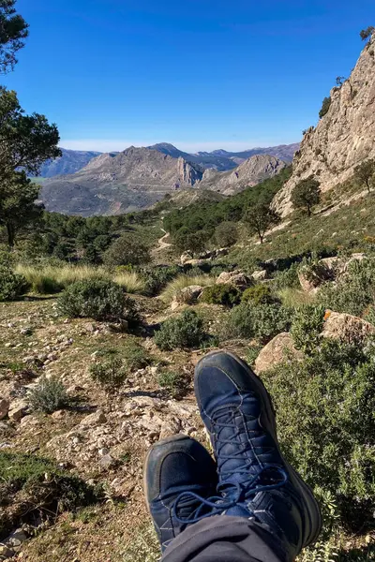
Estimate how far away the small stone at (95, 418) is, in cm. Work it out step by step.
Edge pixels: (80, 422), (105, 416)
Physical size: about 25.9 cm
Apparent size = sqrt((105 - 80)^2 + (422 - 416)^2) = 26 px
Focal length: about 350 px
Distance from the camera = focal length * physical size / apparent size = 350 * 25.9 / 26 = 348.7 cm
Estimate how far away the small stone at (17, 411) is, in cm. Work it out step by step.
Edge pixels: (16, 400), (16, 421)
Physical size: about 22.3 cm
Apparent size = 421 - 400 = 21 px
Distance from the camera = focal length * physical size / apparent size = 350 * 22.3 / 21 = 371.7 cm
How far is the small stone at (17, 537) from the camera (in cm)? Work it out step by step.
Edge pixels: (24, 529), (8, 544)
Physical size: about 13.4 cm
Apparent size = sqrt((24 - 8)^2 + (544 - 529)^2) = 22 px
Distance from the camera = focal length * physical size / apparent size = 350 * 13.4 / 22 = 213.2 cm
